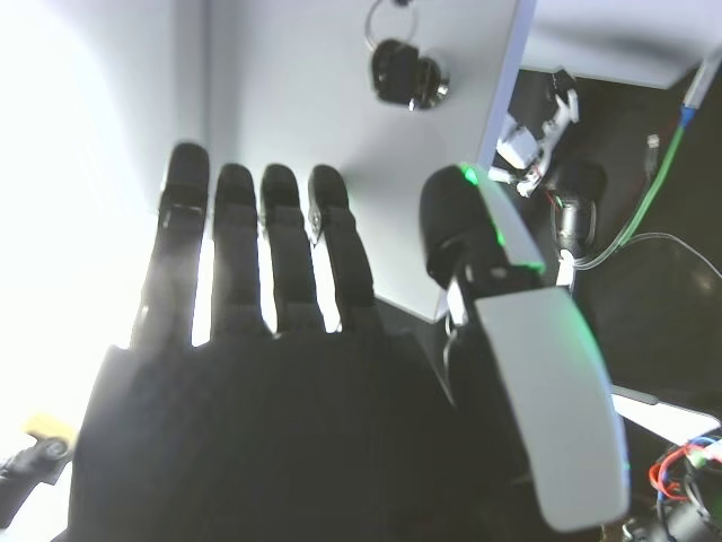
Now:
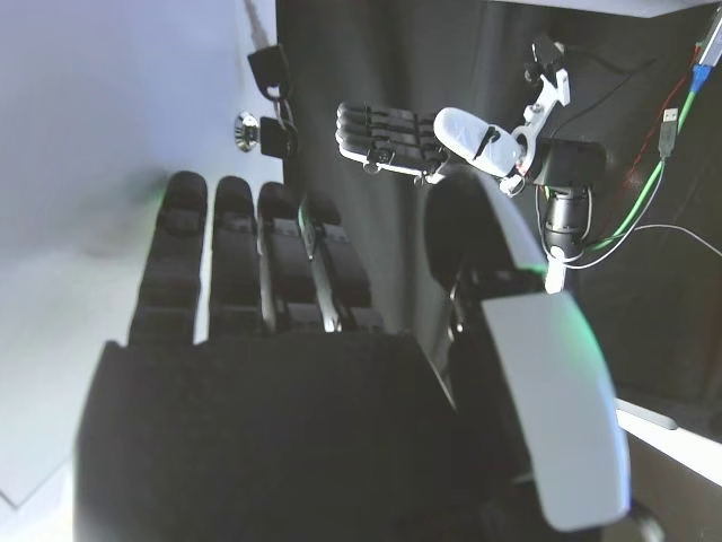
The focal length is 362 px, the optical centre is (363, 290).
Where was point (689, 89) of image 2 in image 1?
[678, 125]
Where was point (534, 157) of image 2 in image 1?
[548, 167]
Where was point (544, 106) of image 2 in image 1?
[556, 124]
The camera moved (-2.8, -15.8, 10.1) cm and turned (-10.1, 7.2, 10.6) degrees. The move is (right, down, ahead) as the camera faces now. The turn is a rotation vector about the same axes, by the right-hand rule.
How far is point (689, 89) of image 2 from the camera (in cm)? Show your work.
Match in image 1: (678, 125)
Lens distortion: too large to triangulate
Depth: about 34.5 cm
